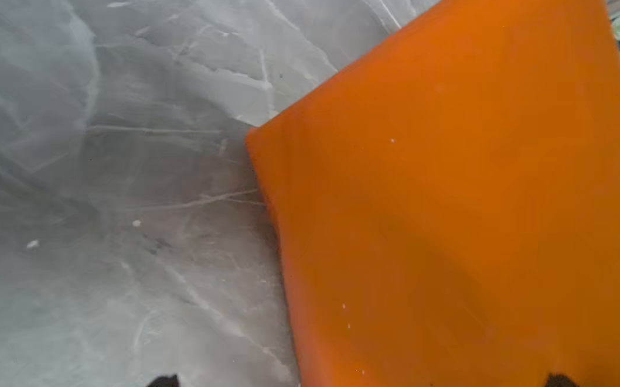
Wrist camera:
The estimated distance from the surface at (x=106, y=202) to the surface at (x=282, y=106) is 11.8 centimetres.
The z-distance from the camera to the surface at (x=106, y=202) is 20.3 centimetres.
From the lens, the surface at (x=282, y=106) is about 27.0 centimetres away.
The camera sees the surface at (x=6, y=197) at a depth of 18.3 centimetres.
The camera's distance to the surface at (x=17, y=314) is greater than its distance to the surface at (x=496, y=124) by 7.9 centimetres.
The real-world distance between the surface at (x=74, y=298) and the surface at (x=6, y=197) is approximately 4.8 centimetres.
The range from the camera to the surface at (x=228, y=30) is 25.5 centimetres.
